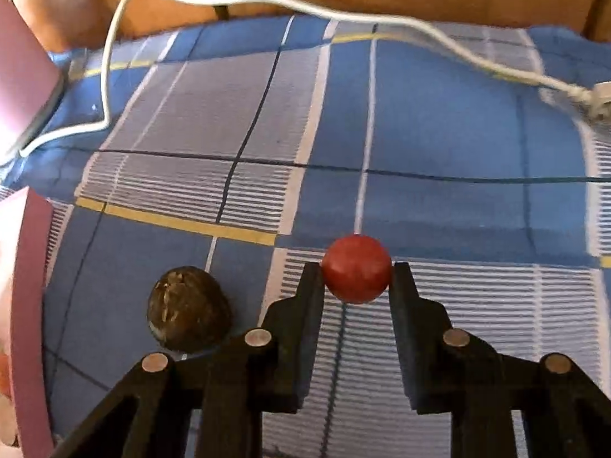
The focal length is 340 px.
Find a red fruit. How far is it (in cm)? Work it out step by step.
Location: (356, 269)
Opposite edges: (331, 244), (381, 293)
Span in pixels = √((381 - 331)² + (293 - 244)²) = 70 px
Real span ≈ 2.3 cm
Depth = focal length · real span / span in pixels = 340 · 2.3 / 70 = 11.2 cm
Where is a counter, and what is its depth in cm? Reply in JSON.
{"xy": [475, 138], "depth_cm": 18.9}
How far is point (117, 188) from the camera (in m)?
0.197
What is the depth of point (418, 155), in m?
0.196
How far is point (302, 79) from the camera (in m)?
0.237
